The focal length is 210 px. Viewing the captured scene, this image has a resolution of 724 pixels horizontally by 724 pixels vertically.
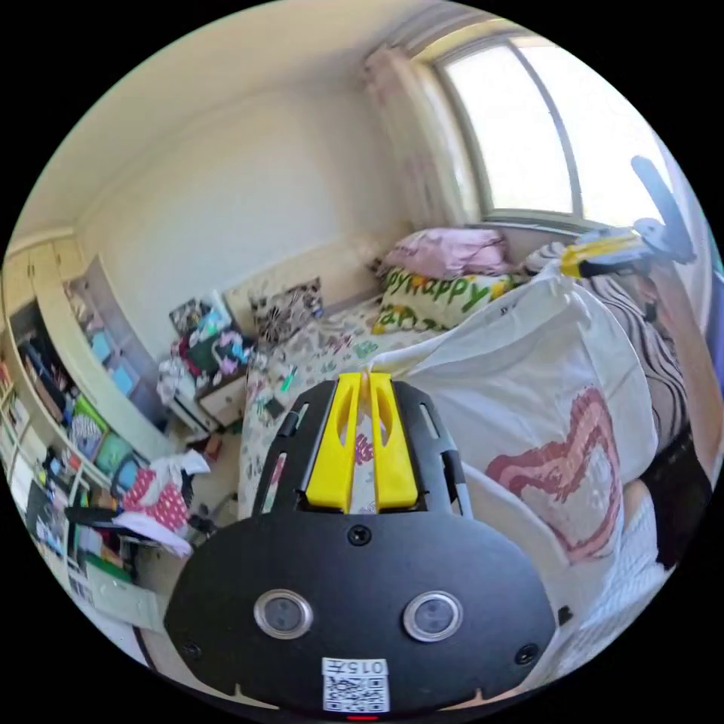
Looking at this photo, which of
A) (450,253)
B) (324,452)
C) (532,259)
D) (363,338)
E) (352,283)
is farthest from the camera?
(352,283)

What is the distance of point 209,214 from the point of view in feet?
3.72

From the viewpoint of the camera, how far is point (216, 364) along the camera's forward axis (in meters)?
1.36

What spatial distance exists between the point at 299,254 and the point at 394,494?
181.8 centimetres

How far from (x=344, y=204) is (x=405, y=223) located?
0.57 m

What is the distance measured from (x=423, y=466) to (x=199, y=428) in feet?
6.61

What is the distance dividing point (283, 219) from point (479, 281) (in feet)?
4.98

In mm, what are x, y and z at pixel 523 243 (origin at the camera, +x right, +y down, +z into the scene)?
(865, -692, 855)

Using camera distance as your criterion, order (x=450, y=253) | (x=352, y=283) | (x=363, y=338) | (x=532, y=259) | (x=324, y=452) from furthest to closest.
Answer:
1. (x=352, y=283)
2. (x=363, y=338)
3. (x=450, y=253)
4. (x=532, y=259)
5. (x=324, y=452)

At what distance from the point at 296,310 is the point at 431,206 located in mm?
1249

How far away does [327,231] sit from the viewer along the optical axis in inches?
60.00

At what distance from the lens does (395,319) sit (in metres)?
1.24

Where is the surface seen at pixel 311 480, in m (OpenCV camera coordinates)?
(-0.019, 0.038, 0.064)

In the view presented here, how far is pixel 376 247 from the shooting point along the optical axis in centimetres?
163.5

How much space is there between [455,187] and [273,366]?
1649 mm

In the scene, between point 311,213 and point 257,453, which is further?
point 311,213

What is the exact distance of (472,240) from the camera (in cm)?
95.7

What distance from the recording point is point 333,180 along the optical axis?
133.1 centimetres

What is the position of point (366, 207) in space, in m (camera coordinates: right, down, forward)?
(-0.004, -1.384, 1.510)

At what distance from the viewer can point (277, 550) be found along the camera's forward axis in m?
0.04

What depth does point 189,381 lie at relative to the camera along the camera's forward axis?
135.9 centimetres

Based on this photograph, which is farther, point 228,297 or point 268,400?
point 228,297

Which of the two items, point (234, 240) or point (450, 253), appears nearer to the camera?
point (450, 253)
